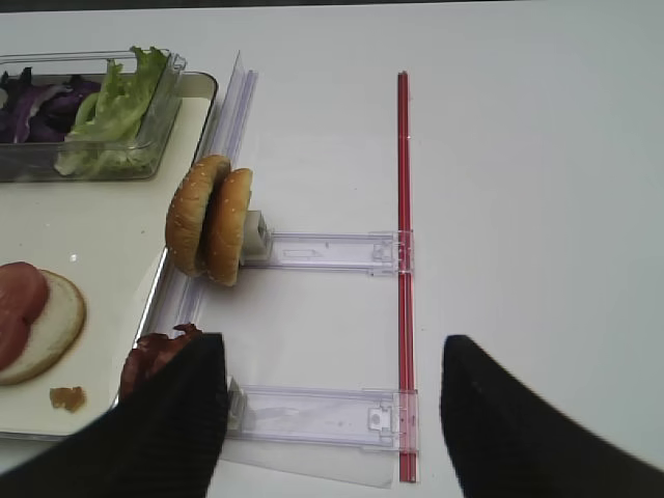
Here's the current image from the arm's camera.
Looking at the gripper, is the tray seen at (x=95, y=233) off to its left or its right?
left

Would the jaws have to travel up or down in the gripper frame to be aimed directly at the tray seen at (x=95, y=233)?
down

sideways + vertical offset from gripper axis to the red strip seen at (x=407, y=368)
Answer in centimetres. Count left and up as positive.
[-5, -14]

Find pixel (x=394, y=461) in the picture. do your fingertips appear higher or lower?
higher

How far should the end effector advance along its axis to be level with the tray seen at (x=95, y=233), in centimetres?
31

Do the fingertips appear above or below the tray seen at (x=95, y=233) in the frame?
below

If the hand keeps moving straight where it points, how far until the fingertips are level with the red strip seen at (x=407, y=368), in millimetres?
189

